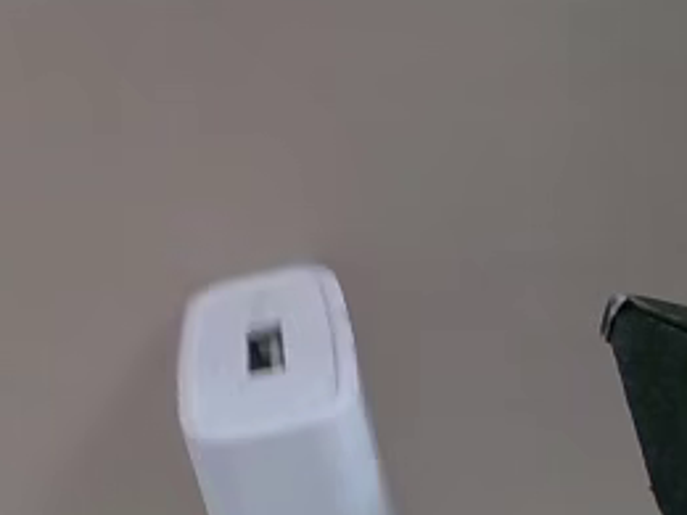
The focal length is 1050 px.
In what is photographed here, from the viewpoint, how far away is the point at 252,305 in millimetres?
149

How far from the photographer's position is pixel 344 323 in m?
0.143

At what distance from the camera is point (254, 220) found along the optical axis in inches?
6.03

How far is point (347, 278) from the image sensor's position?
15.7 cm

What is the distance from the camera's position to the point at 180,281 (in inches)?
6.12
